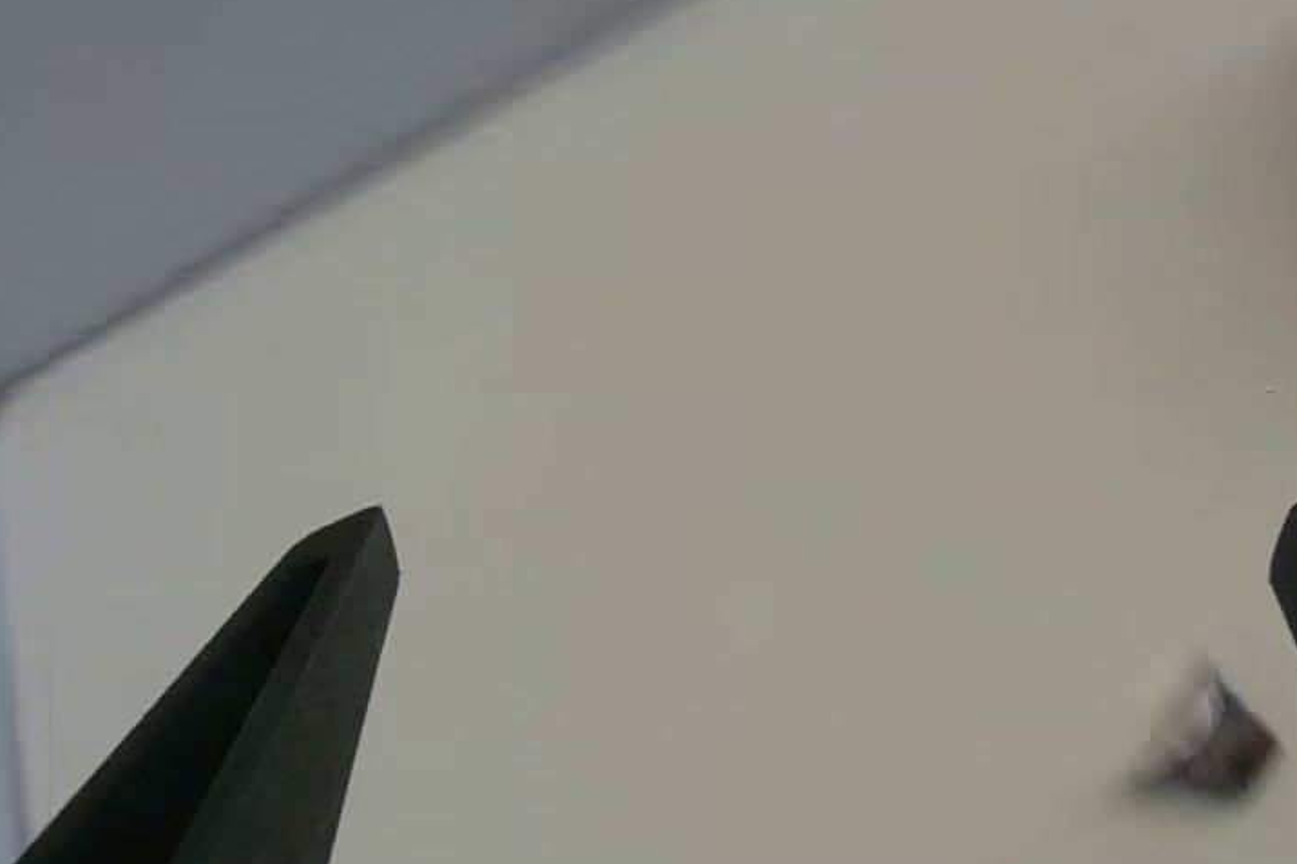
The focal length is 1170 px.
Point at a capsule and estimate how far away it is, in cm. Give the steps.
Position in the image: (1203, 748)
Edge pixels: (1158, 719), (1257, 782)
Size in the image = √((1257 - 1158)² + (782 - 719)²) = 117 px
Actual size ≈ 2.9 cm
Depth = focal length × actual size / size in the image = 1170 × 2.9 / 117 = 29.0 cm
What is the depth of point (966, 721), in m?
0.33
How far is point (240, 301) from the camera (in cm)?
45.8
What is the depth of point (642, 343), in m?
0.39
